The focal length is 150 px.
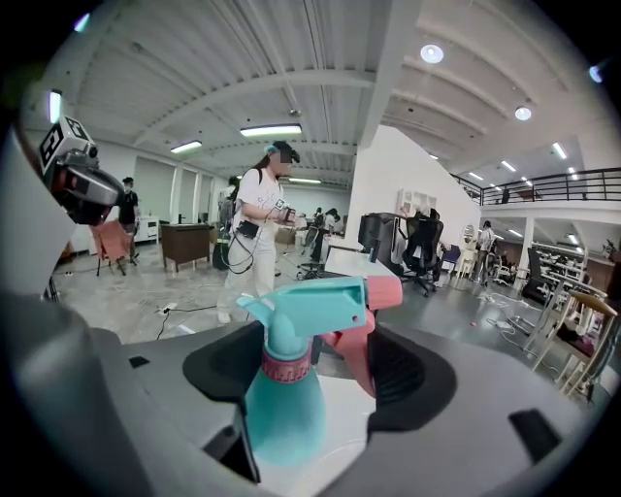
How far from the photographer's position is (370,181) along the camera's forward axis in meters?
3.453

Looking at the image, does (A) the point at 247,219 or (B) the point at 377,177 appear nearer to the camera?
(A) the point at 247,219

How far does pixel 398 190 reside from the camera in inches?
136.31

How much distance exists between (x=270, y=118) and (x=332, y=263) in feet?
10.637

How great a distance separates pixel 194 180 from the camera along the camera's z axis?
195.44 inches

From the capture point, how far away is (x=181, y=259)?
214.5 cm

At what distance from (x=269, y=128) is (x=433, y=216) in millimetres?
3100

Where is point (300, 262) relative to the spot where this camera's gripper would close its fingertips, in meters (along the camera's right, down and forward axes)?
(-0.335, 0.270, 3.775)

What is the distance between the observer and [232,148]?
3694mm

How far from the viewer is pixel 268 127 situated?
2.197 m

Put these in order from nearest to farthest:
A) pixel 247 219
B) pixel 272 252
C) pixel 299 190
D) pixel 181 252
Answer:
pixel 247 219
pixel 272 252
pixel 181 252
pixel 299 190

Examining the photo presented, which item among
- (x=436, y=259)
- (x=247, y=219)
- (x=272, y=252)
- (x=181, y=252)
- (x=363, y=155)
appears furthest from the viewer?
(x=363, y=155)

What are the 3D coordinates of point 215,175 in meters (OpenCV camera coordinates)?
(-4.324, -3.351, 5.424)

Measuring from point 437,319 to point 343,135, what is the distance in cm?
374.8

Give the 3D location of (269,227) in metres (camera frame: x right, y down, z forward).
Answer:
(-0.368, -0.192, 1.195)

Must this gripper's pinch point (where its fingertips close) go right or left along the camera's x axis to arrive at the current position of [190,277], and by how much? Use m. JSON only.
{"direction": "left", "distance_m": 2.081}

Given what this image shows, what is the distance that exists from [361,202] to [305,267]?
195.3cm

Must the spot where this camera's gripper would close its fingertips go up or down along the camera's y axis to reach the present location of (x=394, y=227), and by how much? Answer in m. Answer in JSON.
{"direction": "up", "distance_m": 0.457}

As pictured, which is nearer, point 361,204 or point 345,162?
point 361,204

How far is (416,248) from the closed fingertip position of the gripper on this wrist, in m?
2.335

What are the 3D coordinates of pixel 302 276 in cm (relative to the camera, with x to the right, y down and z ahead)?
(-22.0, 52.0, 293.2)

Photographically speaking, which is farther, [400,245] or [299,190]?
[299,190]

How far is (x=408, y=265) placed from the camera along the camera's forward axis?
6.627 ft

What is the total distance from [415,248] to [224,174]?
731.5 cm

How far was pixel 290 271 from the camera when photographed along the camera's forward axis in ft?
10.398

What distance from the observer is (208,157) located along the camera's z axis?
395.3cm

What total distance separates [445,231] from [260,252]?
193.38 inches
